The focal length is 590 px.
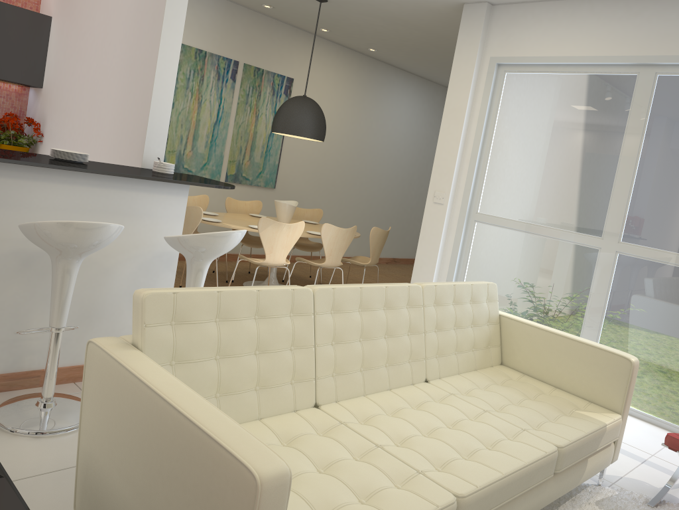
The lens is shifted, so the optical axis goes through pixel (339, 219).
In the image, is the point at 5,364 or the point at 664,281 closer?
the point at 5,364

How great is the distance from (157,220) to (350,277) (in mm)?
4911

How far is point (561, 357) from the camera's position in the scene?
3.33 meters

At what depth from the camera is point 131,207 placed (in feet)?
11.0

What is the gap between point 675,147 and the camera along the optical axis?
14.3 ft

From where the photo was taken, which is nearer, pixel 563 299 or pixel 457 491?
pixel 457 491

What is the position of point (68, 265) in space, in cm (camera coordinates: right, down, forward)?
(-128, 21, 276)

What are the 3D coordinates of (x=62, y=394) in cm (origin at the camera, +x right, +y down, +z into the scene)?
(-145, 91, 307)

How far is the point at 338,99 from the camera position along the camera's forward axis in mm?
8586

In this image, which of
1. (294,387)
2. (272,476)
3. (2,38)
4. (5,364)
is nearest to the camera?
(272,476)

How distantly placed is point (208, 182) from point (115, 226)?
1072 millimetres

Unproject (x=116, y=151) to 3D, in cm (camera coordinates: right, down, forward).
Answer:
(-164, -51, 430)

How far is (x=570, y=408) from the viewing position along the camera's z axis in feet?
10.0

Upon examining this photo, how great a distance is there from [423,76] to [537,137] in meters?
4.93

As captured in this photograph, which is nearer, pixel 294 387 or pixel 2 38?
pixel 294 387

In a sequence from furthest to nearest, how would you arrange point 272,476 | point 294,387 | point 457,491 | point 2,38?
point 2,38
point 294,387
point 457,491
point 272,476

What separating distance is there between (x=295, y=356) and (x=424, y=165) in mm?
8225

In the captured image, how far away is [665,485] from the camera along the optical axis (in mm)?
3189

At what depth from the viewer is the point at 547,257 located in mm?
5006

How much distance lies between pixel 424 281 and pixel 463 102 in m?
1.73

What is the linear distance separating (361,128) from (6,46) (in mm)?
5053

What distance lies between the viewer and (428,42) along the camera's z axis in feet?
24.2

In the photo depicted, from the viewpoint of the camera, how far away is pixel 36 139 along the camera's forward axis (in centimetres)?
550
